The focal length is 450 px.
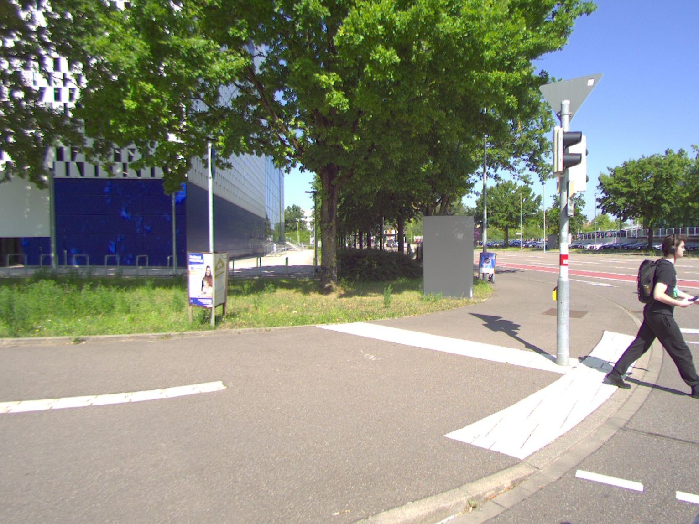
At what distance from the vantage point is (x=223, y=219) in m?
36.5

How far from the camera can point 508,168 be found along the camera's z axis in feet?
89.9

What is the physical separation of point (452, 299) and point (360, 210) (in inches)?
920

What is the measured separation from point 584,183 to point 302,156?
29.0ft

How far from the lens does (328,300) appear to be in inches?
487

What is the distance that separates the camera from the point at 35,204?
60.8 ft

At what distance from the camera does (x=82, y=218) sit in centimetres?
2531

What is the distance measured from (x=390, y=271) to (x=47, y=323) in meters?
13.5

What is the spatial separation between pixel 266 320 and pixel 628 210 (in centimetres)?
5767

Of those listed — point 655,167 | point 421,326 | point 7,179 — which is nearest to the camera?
point 421,326

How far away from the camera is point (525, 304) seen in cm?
1145

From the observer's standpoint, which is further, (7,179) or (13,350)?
(7,179)

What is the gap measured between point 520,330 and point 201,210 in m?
25.1

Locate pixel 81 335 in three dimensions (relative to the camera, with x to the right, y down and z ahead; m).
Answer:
(-3.76, 1.00, 6.65)

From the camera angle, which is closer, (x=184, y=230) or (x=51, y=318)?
(x=51, y=318)

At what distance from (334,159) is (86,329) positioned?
7.61 metres

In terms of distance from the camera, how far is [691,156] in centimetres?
4105

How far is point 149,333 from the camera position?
6.95m

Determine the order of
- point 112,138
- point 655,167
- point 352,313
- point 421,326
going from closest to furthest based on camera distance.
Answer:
point 421,326 → point 352,313 → point 112,138 → point 655,167

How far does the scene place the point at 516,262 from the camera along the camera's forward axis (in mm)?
36023

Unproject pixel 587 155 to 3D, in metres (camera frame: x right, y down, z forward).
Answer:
(3.27, -1.40, 6.00)

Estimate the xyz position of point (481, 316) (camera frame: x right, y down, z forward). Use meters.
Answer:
(2.82, 1.12, 9.51)

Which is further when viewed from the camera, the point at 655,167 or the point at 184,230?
the point at 655,167
